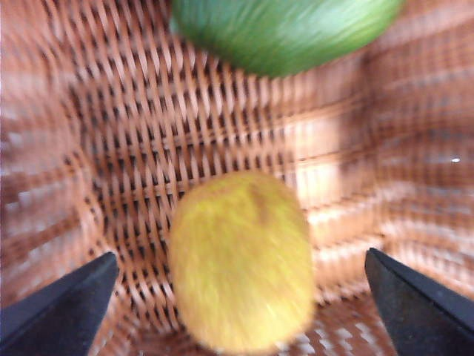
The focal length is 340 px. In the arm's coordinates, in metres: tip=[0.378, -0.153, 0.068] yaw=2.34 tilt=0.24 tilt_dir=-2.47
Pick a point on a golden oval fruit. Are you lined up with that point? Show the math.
Golden oval fruit: at (241, 260)
Going straight down, the gripper lands at: (245, 259)
Error right in the image ≈ -0.001 m
Error up in the image ≈ 0.004 m
Image right, in the arm's axes = (cos(yaw), sin(yaw)) = (cos(2.34), sin(2.34)) = (-0.696, 0.718)
Image up, in the arm's axes = (-sin(yaw), cos(yaw)) = (-0.718, -0.696)
Move = error right × image right + error up × image up = -0.001 × (-0.696, 0.718) + 0.004 × (-0.718, -0.696) = (-0.002, -0.004) m
Target = tip + move = (0.378, -0.153) + (-0.002, -0.004) = (0.376, -0.157) m
Length of the move = √((-0.002)² + (-0.004)²) = 0.004 m
Lined up (within 0.02 m)? 0.004 < 0.02, so yes
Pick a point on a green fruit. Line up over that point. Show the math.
Green fruit: at (285, 30)
Going straight down, the gripper lands at: (245, 259)
Error right in the image ≈ 0.012 m
Error up in the image ≈ 0.077 m
Image right, in the arm's axes = (cos(yaw), sin(yaw)) = (cos(2.34), sin(2.34)) = (-0.696, 0.718)
Image up, in the arm's axes = (-sin(yaw), cos(yaw)) = (-0.718, -0.696)
Move = error right × image right + error up × image up = 0.012 × (-0.696, 0.718) + 0.077 × (-0.718, -0.696) = (-0.064, -0.045) m
Target = tip + move = (0.378, -0.153) + (-0.064, -0.045) = (0.314, -0.198) m
Length of the move = √((-0.064)² + (-0.045)²) = 0.078 m
Already lined up (within 0.02 m)? 0.078 ≥ 0.02, so no
